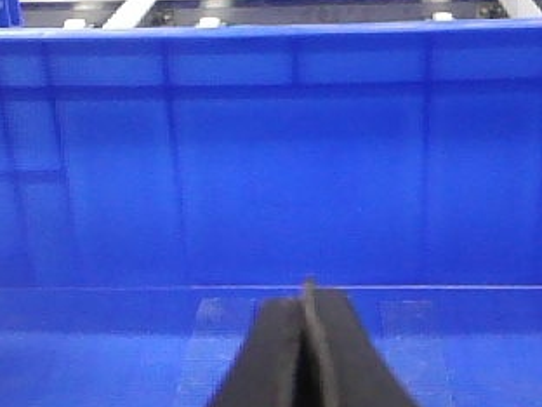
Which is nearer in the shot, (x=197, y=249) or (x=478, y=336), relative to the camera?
(x=478, y=336)

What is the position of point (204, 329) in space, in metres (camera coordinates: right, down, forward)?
(-0.037, 0.070, 0.488)

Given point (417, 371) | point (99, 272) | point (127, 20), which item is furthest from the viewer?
point (127, 20)

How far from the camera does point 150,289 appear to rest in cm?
51.9

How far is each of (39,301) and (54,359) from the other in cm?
5.6

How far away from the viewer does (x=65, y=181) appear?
0.49m

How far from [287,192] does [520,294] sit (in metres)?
0.15

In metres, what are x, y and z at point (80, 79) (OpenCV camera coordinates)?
(-0.103, -0.067, 0.461)

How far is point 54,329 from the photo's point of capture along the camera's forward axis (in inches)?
19.39

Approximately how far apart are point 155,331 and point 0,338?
85 millimetres

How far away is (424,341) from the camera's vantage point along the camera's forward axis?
46.5 cm

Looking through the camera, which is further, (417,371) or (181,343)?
(181,343)

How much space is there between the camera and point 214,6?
1.12 meters

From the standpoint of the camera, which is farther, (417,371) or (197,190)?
(197,190)

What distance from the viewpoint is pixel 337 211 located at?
48.6 centimetres

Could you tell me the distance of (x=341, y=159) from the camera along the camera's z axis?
471 mm

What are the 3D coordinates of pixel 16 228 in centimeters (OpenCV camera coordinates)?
(-14.8, 1.4, 50.7)

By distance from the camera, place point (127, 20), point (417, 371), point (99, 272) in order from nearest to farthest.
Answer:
point (417, 371), point (99, 272), point (127, 20)

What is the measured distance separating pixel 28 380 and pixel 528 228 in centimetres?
28.2

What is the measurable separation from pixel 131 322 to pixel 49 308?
0.169 ft

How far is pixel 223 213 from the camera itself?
492 millimetres

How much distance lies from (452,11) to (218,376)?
780mm

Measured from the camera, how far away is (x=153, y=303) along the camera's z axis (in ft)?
1.67
